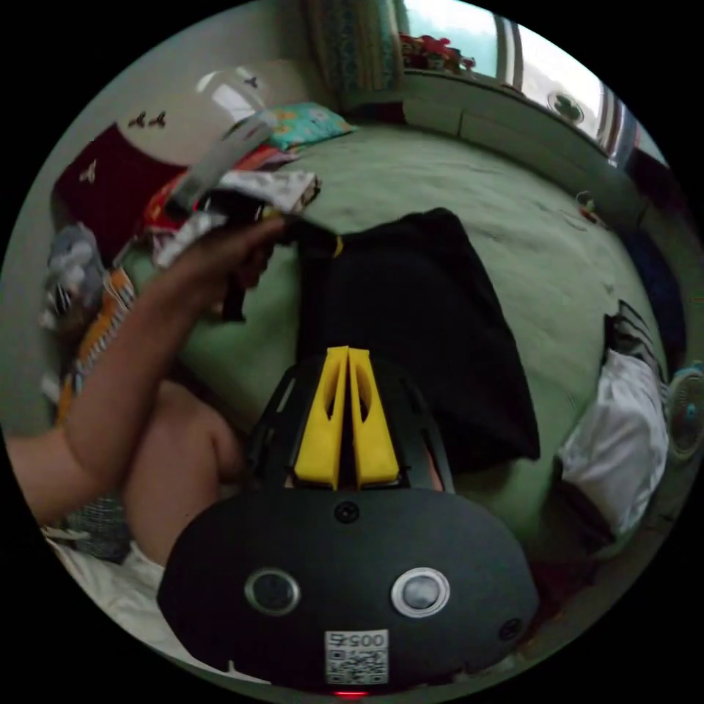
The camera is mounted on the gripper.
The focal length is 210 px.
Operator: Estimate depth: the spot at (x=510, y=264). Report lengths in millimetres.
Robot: I'd estimate 324 millimetres.
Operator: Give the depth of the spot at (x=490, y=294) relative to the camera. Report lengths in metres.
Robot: Roughly 0.285 metres from the viewpoint.
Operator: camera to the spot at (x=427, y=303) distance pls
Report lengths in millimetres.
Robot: It's 299 millimetres away.
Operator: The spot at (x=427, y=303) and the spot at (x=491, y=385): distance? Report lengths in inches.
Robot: It comes to 6.0 inches.
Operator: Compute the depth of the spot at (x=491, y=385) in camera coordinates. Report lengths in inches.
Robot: 9.5 inches or so.
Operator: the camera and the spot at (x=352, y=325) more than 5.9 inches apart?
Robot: yes
